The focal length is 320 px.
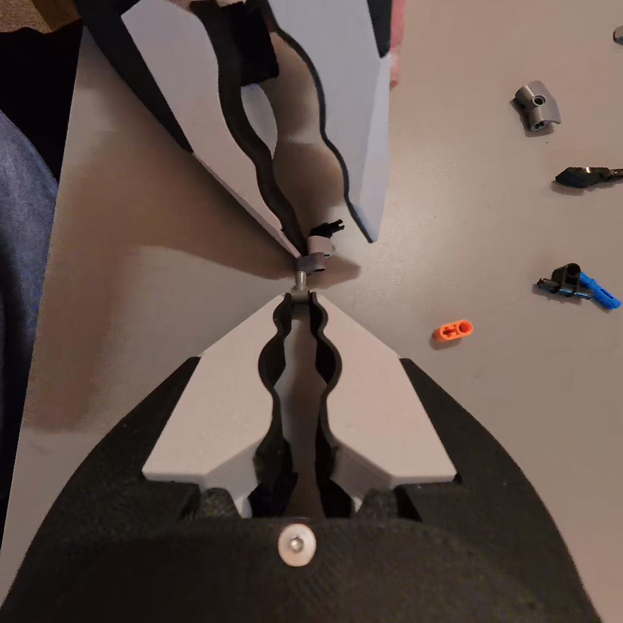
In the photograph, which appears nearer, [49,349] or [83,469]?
[83,469]

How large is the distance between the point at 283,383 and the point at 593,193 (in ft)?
0.621

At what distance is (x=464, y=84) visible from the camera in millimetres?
188

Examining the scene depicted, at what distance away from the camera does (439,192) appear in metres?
0.173

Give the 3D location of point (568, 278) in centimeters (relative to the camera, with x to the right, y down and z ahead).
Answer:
(12.3, -1.5, 15.6)

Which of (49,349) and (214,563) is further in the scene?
(49,349)

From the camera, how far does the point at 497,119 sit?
184 mm

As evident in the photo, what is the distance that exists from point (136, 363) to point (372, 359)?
0.115 meters

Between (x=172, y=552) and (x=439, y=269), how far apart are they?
156 millimetres

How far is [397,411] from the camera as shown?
0.077 metres

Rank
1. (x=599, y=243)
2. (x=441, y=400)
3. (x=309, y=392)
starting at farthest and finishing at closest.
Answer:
(x=599, y=243)
(x=309, y=392)
(x=441, y=400)

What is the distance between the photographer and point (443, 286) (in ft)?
0.528

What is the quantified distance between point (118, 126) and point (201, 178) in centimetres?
5.7

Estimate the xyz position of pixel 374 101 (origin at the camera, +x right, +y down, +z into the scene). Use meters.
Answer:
(0.020, -0.065, 0.103)

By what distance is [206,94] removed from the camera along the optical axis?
110 mm

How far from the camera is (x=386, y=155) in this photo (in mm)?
119

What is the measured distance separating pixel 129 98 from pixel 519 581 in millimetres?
248

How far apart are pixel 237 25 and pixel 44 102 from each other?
9.25 inches

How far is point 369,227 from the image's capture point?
13.6 cm

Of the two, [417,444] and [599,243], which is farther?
[599,243]

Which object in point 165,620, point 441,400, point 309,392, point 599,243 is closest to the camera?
point 165,620

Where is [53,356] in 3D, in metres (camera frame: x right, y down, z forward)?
(-0.123, 0.022, 0.146)

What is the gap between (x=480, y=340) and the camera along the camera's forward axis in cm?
15.5
